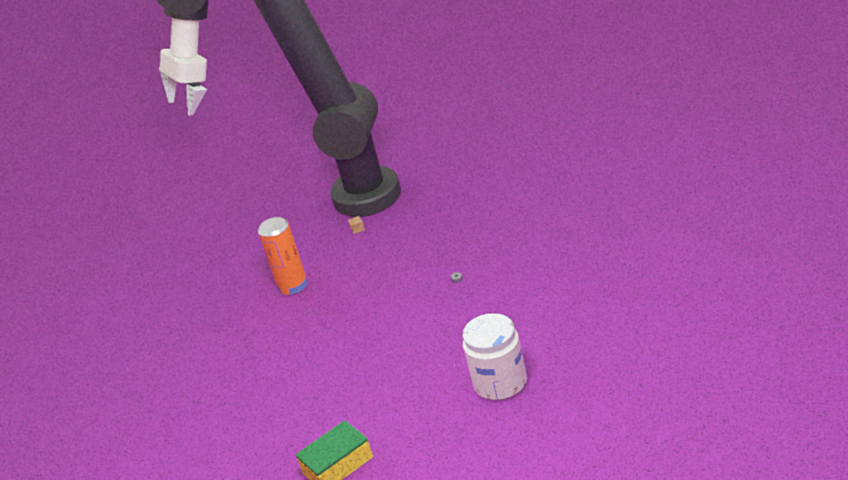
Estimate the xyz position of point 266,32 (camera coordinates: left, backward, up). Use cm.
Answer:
(40.1, -302.1, 52.8)

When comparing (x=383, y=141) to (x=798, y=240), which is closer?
(x=798, y=240)

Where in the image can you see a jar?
(494,356)

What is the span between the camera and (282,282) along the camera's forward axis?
2.038 m

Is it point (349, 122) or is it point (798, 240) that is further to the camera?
point (349, 122)

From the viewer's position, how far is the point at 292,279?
203.4 centimetres

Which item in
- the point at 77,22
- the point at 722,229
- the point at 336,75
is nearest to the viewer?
the point at 722,229

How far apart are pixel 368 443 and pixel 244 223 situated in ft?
2.425

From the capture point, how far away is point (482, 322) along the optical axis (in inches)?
67.62

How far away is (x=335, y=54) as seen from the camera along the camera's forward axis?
2.826 meters

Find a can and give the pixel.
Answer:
(283,256)

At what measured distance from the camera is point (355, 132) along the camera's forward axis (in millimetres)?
2116

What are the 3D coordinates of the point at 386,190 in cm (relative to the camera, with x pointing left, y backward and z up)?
(7.0, -220.6, 9.2)

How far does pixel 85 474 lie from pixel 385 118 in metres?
1.039

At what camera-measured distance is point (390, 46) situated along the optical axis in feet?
9.181

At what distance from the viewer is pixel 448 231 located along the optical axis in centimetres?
211.6

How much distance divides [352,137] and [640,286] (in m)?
0.590

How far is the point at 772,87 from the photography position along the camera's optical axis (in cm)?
228.7

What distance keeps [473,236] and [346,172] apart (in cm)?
28.0
